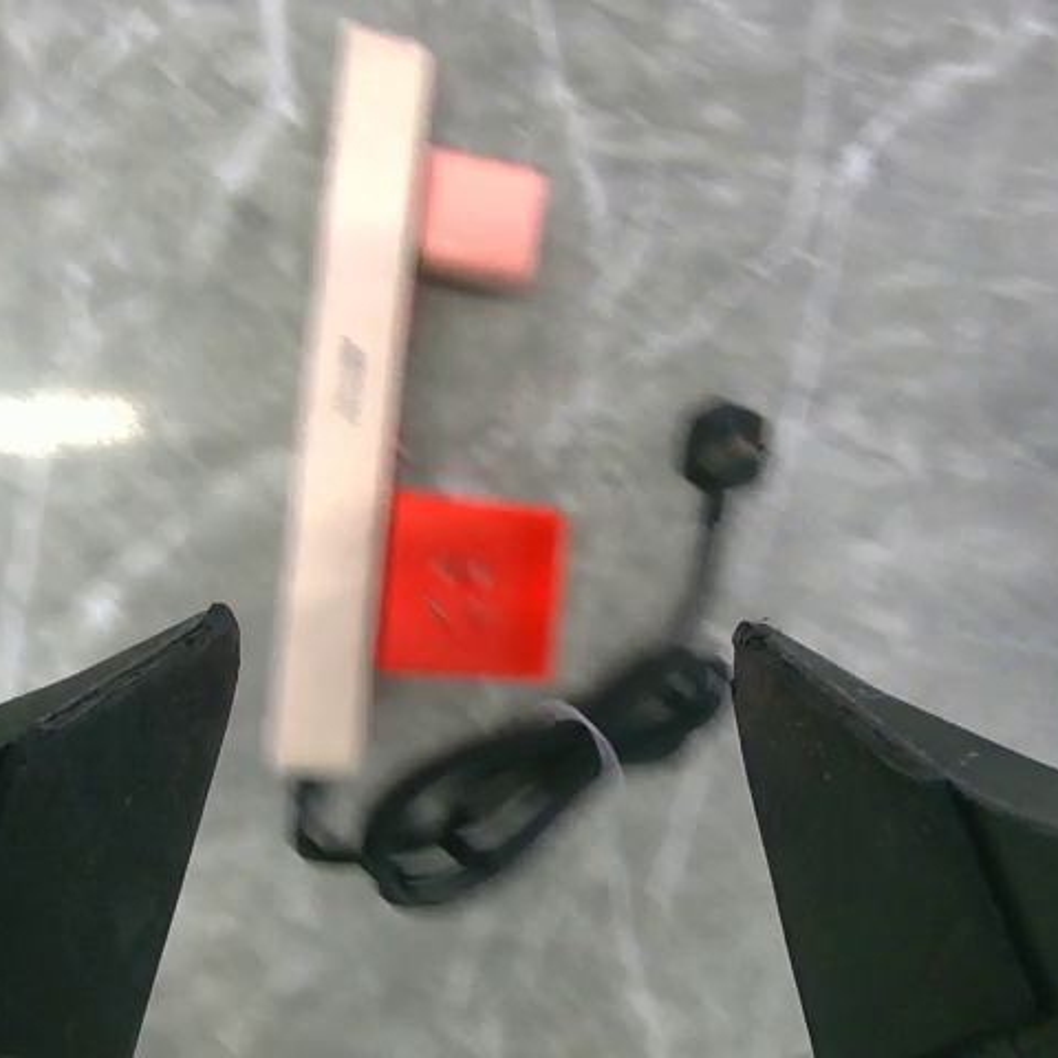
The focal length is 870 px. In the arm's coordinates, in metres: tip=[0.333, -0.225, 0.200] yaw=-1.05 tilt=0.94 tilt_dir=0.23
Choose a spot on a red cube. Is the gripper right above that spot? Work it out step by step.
Red cube: pixel (466, 585)
Going straight down, the gripper lands at: (346, 588)
Gap right in the image ≈ 0.037 m
Gap up in the image ≈ 0.001 m
Image right, in the arm's axes = (cos(yaw), sin(yaw)) = (cos(-1.05), sin(-1.05)) = (0.498, -0.867)
Image up, in the arm's axes = (-sin(yaw), cos(yaw)) = (0.867, 0.498)
Move = gap right * image right + gap up * image up = 0.037 * (0.498, -0.867) + 0.001 * (0.867, 0.498) = (0.019, -0.032) m
Target = tip + move = (0.333, -0.225) + (0.019, -0.032) = (0.352, -0.257) m
Length of the move = sqrt(0.019^2 + (-0.032)^2) = 0.037 m
Lined up (within 0.02 m)? 0.037 >= 0.02, so no
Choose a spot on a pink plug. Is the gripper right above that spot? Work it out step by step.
Pink plug: pixel (483, 217)
Going straight down, the gripper lands at: (346, 588)
Gap right in the image ≈ 0.049 m
Gap up in the image ≈ 0.130 m
Image right, in the arm's axes = (cos(yaw), sin(yaw)) = (cos(-1.05), sin(-1.05)) = (0.498, -0.867)
Image up, in the arm's axes = (-sin(yaw), cos(yaw)) = (0.867, 0.498)
Move = gap right * image right + gap up * image up = 0.049 * (0.498, -0.867) + 0.130 * (0.867, 0.498) = (0.137, 0.022) m
Target = tip + move = (0.333, -0.225) + (0.137, 0.022) = (0.470, -0.203) m
Length of the move = sqrt(0.137^2 + 0.022^2) = 0.139 m
Lined up (within 0.02 m)? 0.139 >= 0.02, so no
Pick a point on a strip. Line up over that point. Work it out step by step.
Strip: pixel (344, 397)
Going straight down, the gripper lands at: (346, 588)
Gap right in the image ≈ -0.001 m
Gap up in the image ≈ 0.061 m
Image right, in the arm's axes = (cos(yaw), sin(yaw)) = (cos(-1.05), sin(-1.05)) = (0.498, -0.867)
Image up, in the arm's axes = (-sin(yaw), cos(yaw)) = (0.867, 0.498)
Move = gap right * image right + gap up * image up = -0.001 * (0.498, -0.867) + 0.061 * (0.867, 0.498) = (0.052, 0.031) m
Target = tip + move = (0.333, -0.225) + (0.052, 0.031) = (0.385, -0.194) m
Length of the move = sqrt(0.052^2 + 0.031^2) = 0.061 m
Lined up to begin with (within 0.02 m)? 0.061 >= 0.02, so no
